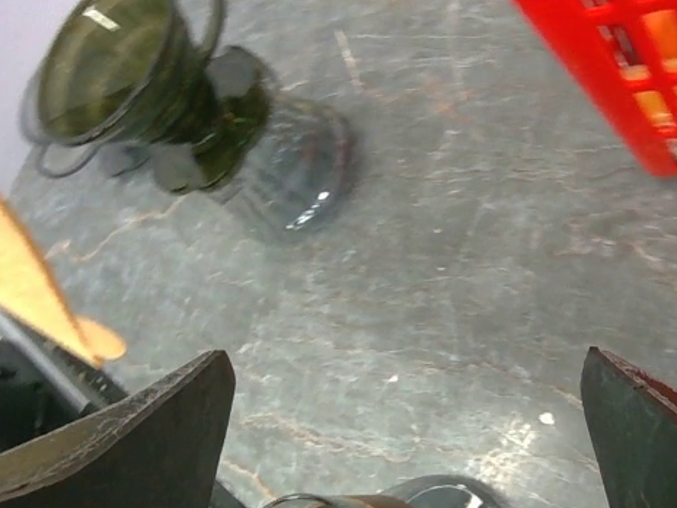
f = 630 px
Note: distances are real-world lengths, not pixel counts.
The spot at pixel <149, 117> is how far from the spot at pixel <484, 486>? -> 26.3 cm
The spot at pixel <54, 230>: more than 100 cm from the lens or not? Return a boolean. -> false
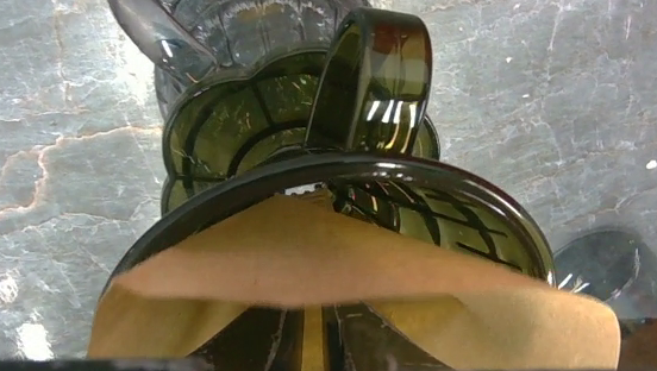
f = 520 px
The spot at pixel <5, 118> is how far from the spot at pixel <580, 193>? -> 33.5 cm
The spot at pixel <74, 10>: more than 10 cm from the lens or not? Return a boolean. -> true
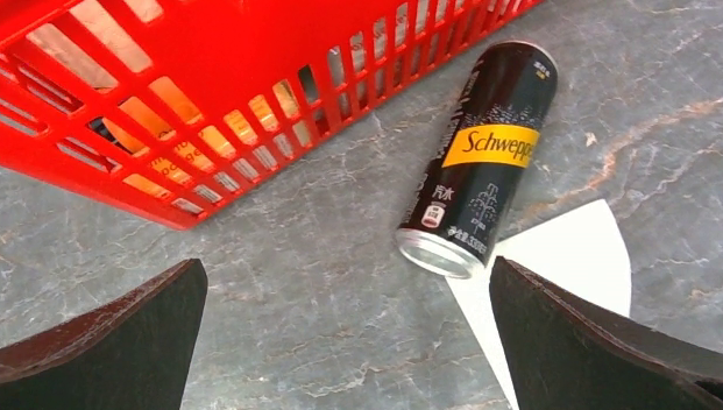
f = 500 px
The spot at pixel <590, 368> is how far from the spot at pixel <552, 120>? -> 29.8 cm
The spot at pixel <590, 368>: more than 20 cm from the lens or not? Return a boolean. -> false
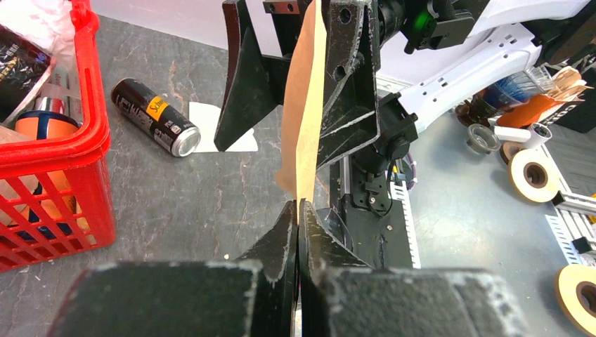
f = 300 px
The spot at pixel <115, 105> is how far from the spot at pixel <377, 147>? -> 44.1 cm
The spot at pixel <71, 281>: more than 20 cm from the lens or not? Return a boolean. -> true
